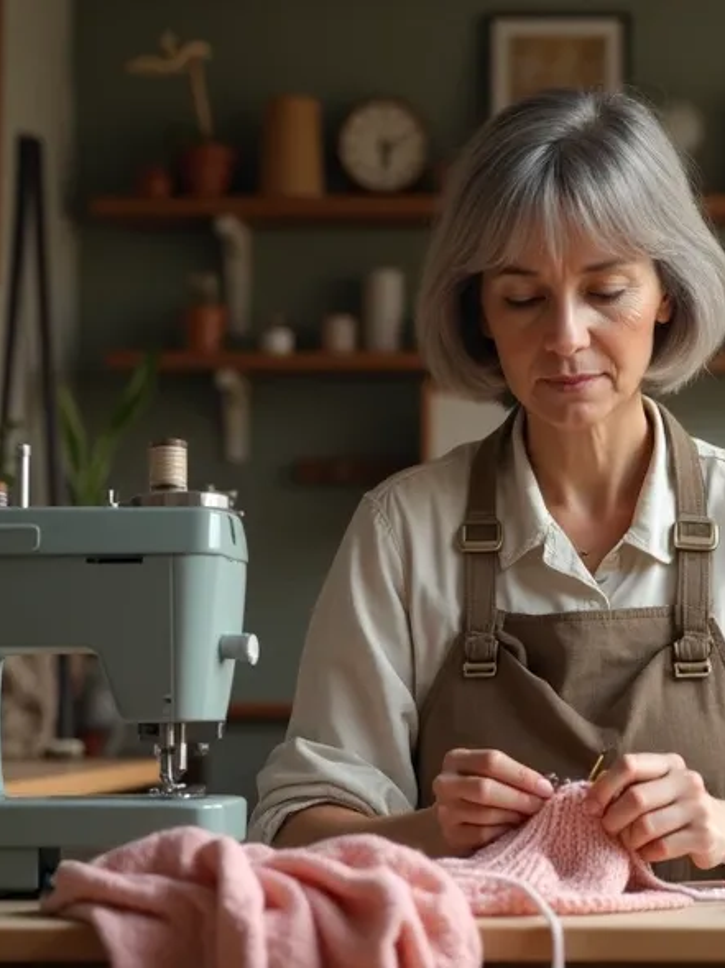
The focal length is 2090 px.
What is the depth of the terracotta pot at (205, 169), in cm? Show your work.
Edge pixels: (208, 140), (208, 198)
Real span ~ 15.2 cm
Span in pixels = 198 - 140 = 58 px
Depth = focal length * real span / span in pixels = 2090 * 15.2 / 58 = 547.7 cm
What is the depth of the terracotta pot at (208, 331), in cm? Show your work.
Edge pixels: (206, 303), (206, 353)
Real span ~ 12.9 cm
Span in pixels = 353 - 303 = 50 px
Depth = focal length * real span / span in pixels = 2090 * 12.9 / 50 = 539.2 cm
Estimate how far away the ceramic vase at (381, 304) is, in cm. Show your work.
Edge pixels: (385, 266), (382, 352)
Real span ~ 22.6 cm
Span in pixels = sqrt((385 - 382)**2 + (352 - 266)**2) = 86 px
Depth = focal length * real span / span in pixels = 2090 * 22.6 / 86 = 549.2 cm
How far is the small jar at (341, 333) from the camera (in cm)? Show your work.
Edge pixels: (339, 312), (339, 354)
Real span ~ 10.9 cm
Span in pixels = 354 - 312 = 42 px
Depth = focal length * real span / span in pixels = 2090 * 10.9 / 42 = 542.4 cm
